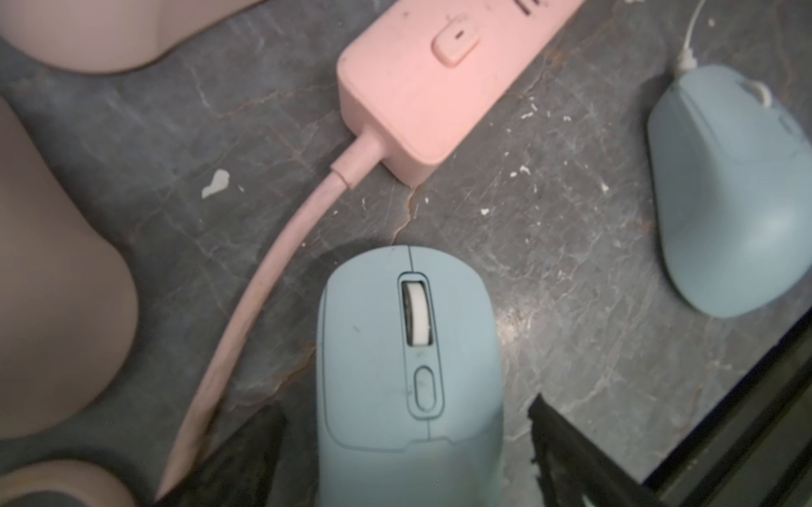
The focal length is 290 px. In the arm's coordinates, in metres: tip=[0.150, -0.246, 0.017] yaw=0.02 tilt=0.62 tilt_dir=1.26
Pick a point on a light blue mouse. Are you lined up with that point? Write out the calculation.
Light blue mouse: at (408, 373)
Where the gripper would land if lowered vertically: (403, 416)
Error right in the image ≈ -0.004 m
Error up in the image ≈ 0.018 m
Image right, in the arm's axes = (cos(yaw), sin(yaw)) = (cos(0.02), sin(0.02)) = (1.000, 0.020)
Image up, in the arm's axes = (-sin(yaw), cos(yaw)) = (-0.020, 1.000)
Move = error right * image right + error up * image up = -0.004 * (1.000, 0.020) + 0.018 * (-0.020, 1.000) = (-0.004, 0.018) m
Goal = tip + move = (0.150, -0.246) + (-0.004, 0.018) = (0.146, -0.228) m
Length of the move = sqrt((-0.004)^2 + 0.018^2) = 0.018 m
Lined up (within 0.02 m)? 0.018 < 0.02, so yes
